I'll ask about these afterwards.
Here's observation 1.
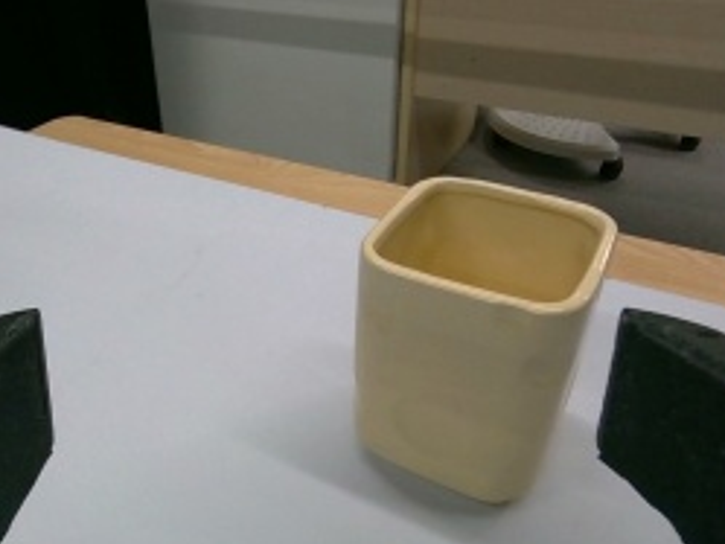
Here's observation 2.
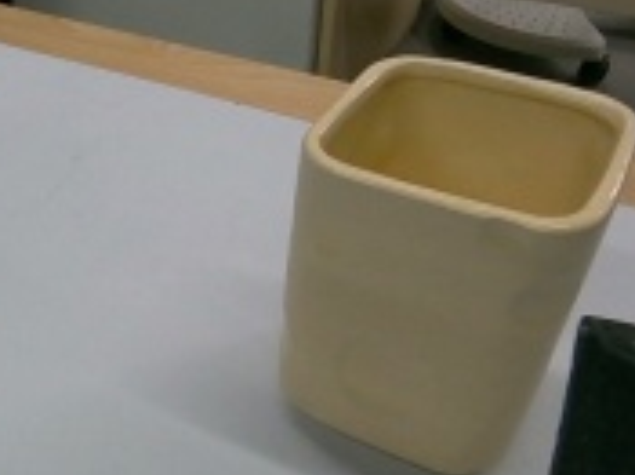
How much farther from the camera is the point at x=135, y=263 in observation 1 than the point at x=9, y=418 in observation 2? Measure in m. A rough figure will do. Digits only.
0.15

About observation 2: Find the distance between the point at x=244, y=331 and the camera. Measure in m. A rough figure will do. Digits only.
0.32

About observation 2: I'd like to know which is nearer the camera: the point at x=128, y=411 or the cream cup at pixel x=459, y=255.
cream cup at pixel x=459, y=255

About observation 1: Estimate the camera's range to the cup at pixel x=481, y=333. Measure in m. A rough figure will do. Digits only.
0.22

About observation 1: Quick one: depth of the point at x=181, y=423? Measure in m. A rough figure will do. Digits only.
0.30

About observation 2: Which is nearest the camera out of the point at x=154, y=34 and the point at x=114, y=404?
point at x=114, y=404

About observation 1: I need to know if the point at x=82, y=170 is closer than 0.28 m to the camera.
No

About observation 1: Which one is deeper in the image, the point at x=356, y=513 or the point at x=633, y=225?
point at x=633, y=225

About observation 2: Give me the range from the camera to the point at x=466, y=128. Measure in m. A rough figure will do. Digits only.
0.29

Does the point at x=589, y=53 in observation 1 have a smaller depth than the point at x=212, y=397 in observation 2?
No

